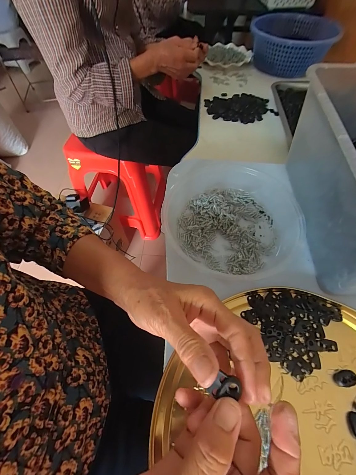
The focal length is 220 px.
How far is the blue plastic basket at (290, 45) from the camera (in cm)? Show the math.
Opposite edges: (250, 32), (342, 32)
True size ≈ 31.7 cm
Size in the image = 342 - 250 = 92 px
Distance = focal length × true size / size in the image = 220 × 31.7 / 92 = 75.8 cm
